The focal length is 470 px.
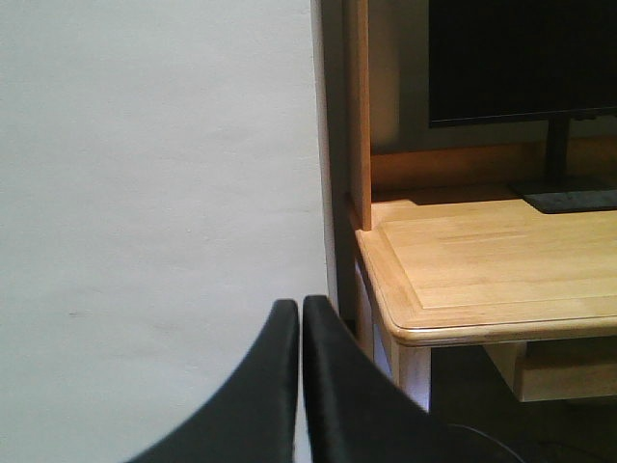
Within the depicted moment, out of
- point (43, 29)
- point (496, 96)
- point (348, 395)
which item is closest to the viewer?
point (348, 395)

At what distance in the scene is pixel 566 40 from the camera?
0.789 metres

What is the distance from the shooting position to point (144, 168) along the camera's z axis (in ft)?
2.524

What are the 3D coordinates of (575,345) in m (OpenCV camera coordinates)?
(0.317, 0.154, 0.555)

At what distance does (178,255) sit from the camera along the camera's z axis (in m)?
0.822

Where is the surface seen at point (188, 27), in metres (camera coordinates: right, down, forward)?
(-0.161, -0.268, 0.698)

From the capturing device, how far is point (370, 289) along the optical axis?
26.01 inches

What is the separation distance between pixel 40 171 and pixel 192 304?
0.331 m

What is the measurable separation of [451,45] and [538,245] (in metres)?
0.346

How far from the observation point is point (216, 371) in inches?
35.56

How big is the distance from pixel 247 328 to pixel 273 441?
32.86 inches

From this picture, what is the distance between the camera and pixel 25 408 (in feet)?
3.042

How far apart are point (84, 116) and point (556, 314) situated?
699 mm

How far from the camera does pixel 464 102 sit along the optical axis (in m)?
0.822

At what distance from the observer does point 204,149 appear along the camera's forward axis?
0.759 m

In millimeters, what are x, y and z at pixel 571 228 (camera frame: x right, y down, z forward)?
(421, 25, 748)

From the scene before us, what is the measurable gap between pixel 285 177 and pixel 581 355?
46.6 cm

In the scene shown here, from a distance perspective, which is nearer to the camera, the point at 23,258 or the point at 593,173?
the point at 23,258

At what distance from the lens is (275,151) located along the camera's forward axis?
76.1 cm

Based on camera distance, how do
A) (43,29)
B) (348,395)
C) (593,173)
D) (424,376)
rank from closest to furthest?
(348,395)
(424,376)
(43,29)
(593,173)

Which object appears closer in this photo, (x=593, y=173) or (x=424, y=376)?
(x=424, y=376)

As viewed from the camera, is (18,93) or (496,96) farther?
(496,96)

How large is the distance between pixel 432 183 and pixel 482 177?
4.06 inches
